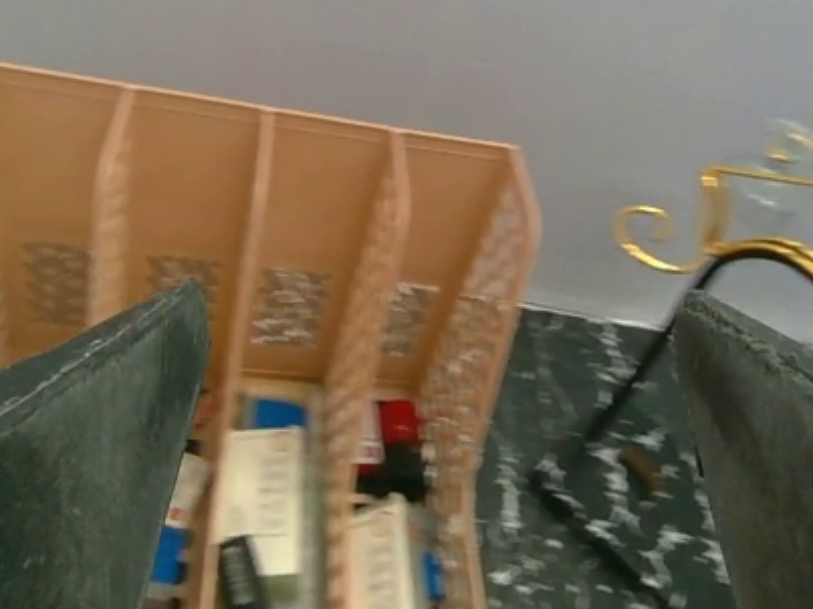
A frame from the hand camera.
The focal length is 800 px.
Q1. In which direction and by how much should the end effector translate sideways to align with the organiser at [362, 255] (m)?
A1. 0.060 m to the left, approximately.

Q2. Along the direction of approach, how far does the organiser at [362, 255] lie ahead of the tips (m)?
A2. About 0.253 m along the axis.

